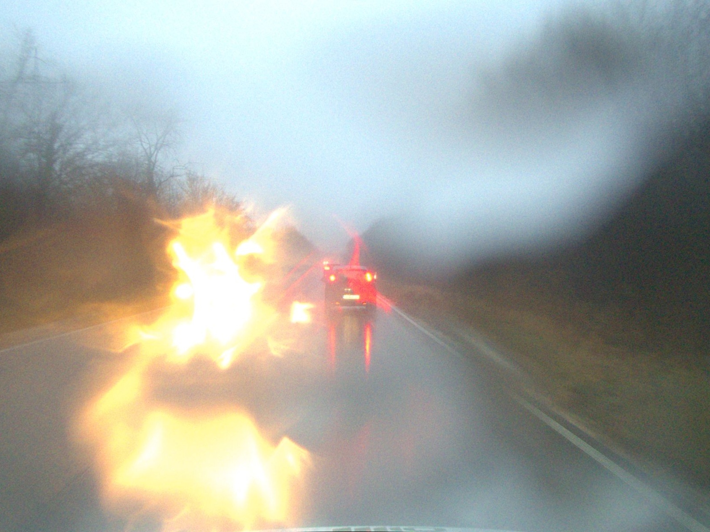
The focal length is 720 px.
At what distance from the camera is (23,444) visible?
19.8ft

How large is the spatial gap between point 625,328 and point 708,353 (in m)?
3.05

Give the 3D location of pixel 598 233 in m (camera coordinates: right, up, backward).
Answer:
(6.42, 0.82, -18.94)

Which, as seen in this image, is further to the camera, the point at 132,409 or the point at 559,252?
the point at 559,252

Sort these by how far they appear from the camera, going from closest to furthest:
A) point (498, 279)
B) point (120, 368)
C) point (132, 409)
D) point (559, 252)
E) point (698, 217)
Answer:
point (132, 409) < point (120, 368) < point (698, 217) < point (559, 252) < point (498, 279)

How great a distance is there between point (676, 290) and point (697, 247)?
2.23 meters

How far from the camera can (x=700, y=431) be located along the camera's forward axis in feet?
21.9

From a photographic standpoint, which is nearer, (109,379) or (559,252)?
(109,379)

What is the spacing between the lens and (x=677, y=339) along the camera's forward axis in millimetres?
15192

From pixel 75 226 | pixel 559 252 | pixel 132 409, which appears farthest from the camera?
pixel 75 226

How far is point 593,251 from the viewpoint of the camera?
60.3ft

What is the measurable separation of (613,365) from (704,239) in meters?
3.43

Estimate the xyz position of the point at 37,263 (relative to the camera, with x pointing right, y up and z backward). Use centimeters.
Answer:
(-1113, 9, -2505)

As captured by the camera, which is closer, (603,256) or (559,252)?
(603,256)

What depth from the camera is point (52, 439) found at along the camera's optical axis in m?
6.28

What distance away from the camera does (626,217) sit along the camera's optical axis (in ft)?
51.9

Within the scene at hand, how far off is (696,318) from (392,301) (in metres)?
9.33

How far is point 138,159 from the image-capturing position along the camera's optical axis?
3834 cm

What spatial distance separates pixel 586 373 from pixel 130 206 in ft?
107

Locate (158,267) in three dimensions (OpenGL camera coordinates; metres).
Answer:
(-11.16, -0.11, -40.73)

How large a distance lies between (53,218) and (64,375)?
61.4 ft

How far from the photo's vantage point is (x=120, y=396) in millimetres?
8110

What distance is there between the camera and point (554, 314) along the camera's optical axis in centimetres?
2247
